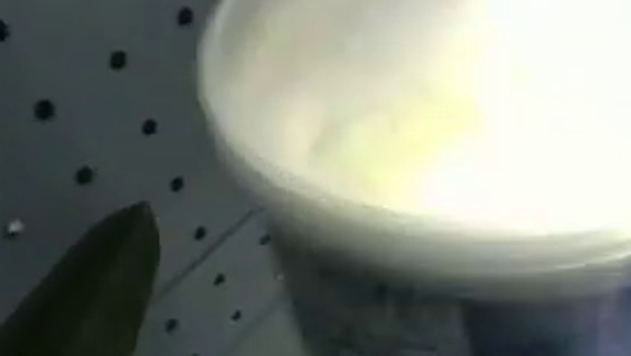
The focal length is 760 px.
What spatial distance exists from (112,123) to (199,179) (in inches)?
1.66

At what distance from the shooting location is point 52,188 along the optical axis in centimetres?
24.0

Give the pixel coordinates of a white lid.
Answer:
[521, 52]

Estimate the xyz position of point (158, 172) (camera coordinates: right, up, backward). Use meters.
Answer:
(-0.052, 0.001, -0.265)

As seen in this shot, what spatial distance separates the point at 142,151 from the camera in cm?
25.8

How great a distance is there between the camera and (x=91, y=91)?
238 millimetres

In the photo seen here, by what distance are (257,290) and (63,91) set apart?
0.398 ft

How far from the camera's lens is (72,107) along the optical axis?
0.236 m

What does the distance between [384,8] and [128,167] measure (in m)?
0.181

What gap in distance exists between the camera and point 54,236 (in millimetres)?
245

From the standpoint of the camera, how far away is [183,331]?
291 mm

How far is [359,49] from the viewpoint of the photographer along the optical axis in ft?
0.280

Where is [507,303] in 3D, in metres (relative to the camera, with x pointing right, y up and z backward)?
(0.019, -0.013, -0.073)

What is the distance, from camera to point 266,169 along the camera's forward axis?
78mm
